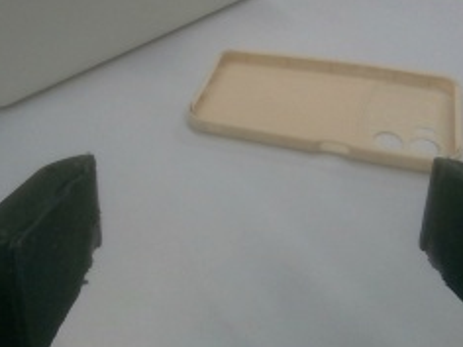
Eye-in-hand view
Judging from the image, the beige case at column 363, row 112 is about 17 cm long.
